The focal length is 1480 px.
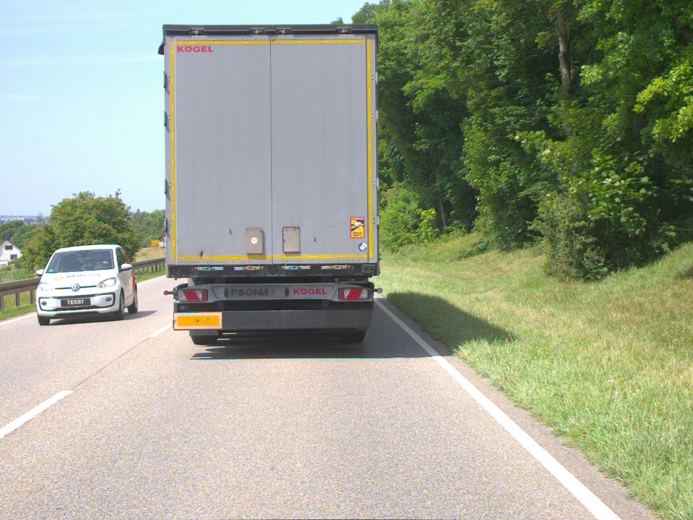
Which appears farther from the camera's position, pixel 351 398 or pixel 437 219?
pixel 437 219

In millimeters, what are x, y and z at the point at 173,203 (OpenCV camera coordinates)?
(-1972, -641, 16930)

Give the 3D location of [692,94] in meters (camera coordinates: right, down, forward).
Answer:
(6.11, -2.91, 26.31)

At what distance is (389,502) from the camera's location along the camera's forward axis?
844 centimetres

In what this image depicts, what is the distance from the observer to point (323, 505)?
836 cm

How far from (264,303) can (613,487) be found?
955cm

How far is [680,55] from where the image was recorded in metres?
26.4

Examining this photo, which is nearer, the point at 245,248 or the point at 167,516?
the point at 167,516

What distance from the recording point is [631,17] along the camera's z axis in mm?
26645

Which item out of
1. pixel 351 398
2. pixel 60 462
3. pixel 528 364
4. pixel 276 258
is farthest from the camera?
pixel 276 258

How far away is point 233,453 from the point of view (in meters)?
10.4

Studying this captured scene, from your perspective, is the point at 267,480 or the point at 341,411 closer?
the point at 267,480

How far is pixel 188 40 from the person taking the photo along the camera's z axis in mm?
16995

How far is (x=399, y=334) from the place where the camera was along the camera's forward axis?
2219cm

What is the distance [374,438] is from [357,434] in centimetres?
27

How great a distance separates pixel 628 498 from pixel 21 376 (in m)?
9.50

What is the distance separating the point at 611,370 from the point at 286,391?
359 cm

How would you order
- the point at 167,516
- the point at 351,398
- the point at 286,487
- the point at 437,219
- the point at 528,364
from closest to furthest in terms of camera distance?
1. the point at 167,516
2. the point at 286,487
3. the point at 351,398
4. the point at 528,364
5. the point at 437,219

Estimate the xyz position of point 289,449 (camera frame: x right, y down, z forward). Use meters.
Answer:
(-0.41, 1.34, 10.55)

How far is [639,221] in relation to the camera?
1398 inches

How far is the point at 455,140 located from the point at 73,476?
67216 millimetres

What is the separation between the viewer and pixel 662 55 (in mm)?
26471

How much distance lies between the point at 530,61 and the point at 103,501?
3999 centimetres
